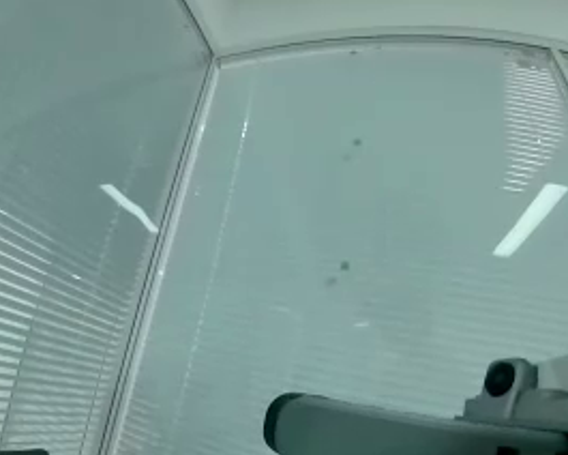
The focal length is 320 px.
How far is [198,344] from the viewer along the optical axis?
2.365 ft

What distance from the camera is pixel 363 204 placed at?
842mm

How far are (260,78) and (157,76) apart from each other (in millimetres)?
406

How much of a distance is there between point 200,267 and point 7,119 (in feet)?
1.826

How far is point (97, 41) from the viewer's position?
633 millimetres

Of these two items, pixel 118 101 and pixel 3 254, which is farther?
pixel 118 101

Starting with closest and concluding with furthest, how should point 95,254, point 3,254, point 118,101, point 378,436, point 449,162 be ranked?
point 378,436
point 3,254
point 95,254
point 118,101
point 449,162

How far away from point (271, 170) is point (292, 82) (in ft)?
1.218

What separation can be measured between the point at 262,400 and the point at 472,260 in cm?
55.8

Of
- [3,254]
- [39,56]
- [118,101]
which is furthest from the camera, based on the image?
[118,101]

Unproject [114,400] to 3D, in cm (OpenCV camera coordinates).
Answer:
(-39.1, 40.5, 61.9)

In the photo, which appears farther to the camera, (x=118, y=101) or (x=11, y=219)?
(x=118, y=101)

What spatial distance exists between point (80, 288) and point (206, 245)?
1.201 feet

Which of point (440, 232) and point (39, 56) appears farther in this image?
point (440, 232)

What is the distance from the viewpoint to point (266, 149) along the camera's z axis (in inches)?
38.87

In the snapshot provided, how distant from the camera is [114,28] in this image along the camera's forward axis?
0.690 meters

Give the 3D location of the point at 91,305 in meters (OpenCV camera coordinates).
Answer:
(-0.399, 0.150, 0.582)

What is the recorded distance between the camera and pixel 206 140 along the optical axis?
1058 millimetres

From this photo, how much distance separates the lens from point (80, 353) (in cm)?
53.9

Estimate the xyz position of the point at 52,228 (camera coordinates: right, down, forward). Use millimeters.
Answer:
(-413, -21, 501)

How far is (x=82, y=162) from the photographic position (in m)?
0.585

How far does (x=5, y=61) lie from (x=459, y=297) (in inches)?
38.02

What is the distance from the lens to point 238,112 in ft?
3.580
